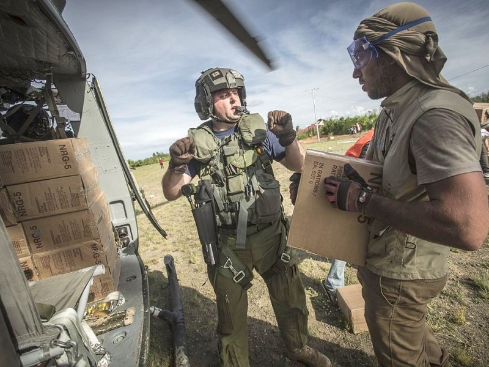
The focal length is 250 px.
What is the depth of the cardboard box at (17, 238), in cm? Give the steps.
Edges: (13, 225), (24, 257)
Real size ≈ 29.9 cm
Size in the image = √((24 − 13)² + (257 − 225)²) = 34 px
Distance from the camera = focal length × real size / size in the image = 250 × 29.9 / 34 = 219.9 cm
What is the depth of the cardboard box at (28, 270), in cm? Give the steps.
Edges: (24, 257), (33, 281)
Real size ≈ 23.3 cm
Size in the image = √((33 − 24)² + (281 − 257)²) = 26 px
Distance from the camera = focal length × real size / size in the image = 250 × 23.3 / 26 = 224.0 cm
